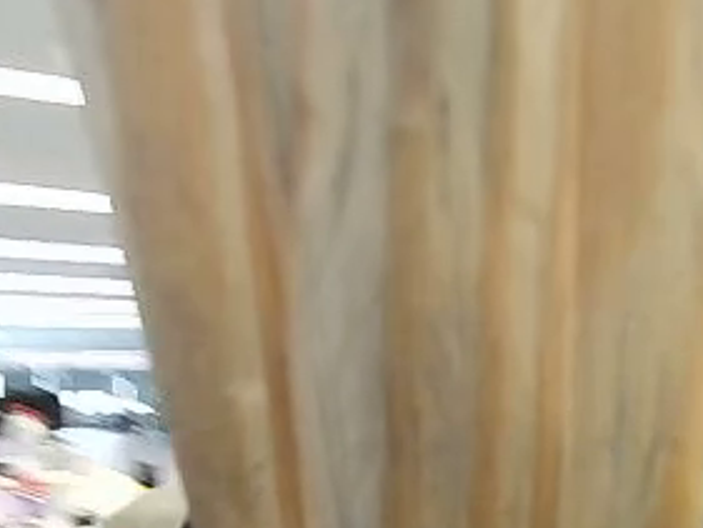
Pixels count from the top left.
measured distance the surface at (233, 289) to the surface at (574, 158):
1 inch
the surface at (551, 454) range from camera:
2 inches
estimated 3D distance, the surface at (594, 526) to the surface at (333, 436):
1 inch
